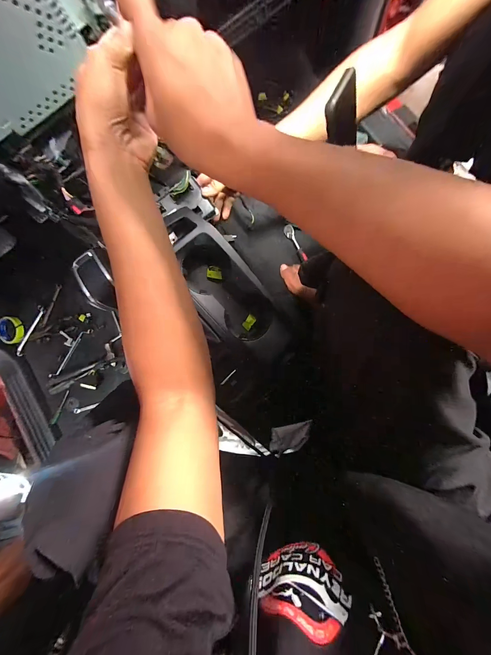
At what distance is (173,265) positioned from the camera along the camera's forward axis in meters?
0.274

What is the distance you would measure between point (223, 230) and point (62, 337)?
0.691m

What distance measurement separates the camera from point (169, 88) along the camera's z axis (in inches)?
7.27

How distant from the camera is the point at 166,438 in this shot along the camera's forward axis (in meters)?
0.229

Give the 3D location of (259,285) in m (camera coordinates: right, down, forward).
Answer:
(0.027, -0.079, 0.473)

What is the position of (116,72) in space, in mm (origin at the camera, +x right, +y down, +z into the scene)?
(-110, -219, 216)

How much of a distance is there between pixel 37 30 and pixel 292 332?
0.484 metres

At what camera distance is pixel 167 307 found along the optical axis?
26.4 cm

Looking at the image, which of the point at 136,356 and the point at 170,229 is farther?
the point at 170,229

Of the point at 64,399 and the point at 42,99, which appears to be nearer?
the point at 42,99

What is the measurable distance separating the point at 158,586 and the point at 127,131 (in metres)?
0.357

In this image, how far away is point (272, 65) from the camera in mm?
729

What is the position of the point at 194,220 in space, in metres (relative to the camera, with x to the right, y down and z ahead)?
(-0.089, -0.186, 0.441)

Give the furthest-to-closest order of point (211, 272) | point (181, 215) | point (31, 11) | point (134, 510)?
point (211, 272), point (181, 215), point (31, 11), point (134, 510)

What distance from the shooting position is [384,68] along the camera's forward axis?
0.378 metres

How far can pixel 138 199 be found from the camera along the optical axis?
252 millimetres

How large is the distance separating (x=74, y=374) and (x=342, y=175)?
38.86 inches

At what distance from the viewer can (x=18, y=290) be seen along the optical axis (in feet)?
2.750

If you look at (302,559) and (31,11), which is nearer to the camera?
(302,559)

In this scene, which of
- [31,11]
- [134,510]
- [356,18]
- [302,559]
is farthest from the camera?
[356,18]

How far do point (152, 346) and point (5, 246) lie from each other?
80.6 cm

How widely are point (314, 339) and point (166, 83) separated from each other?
0.388m

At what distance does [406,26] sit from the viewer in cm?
35.7
